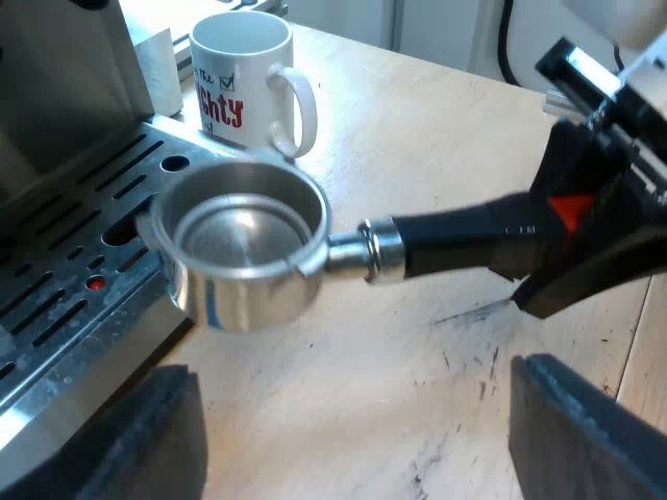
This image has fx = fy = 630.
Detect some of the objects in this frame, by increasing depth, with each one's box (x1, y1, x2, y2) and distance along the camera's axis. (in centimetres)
1. silver espresso machine: [0, 0, 233, 489]; 43.6 cm
2. white mug: [190, 11, 318, 158]; 48.6 cm

